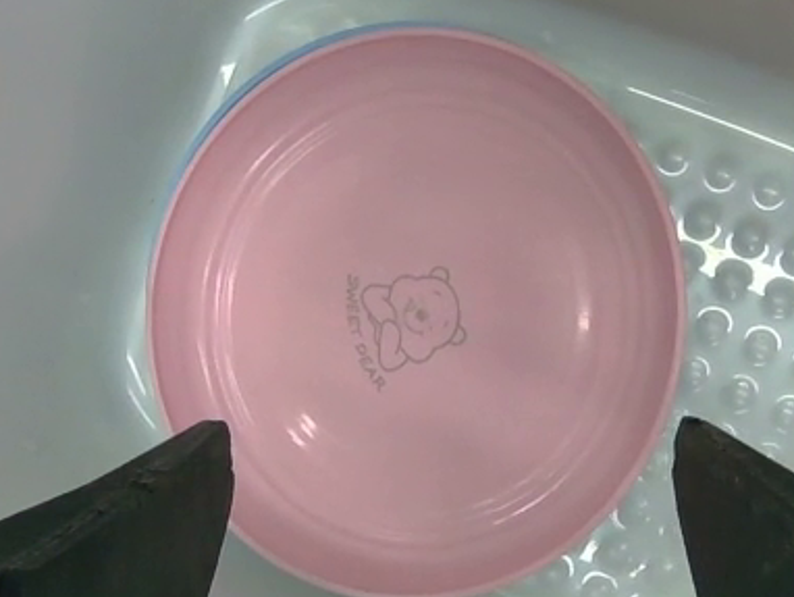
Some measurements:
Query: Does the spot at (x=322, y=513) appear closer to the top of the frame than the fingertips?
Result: No.
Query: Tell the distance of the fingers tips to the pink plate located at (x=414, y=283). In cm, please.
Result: That's about 16 cm.
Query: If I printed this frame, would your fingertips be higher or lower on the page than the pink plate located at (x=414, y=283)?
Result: The fingertips are lower in the frame.
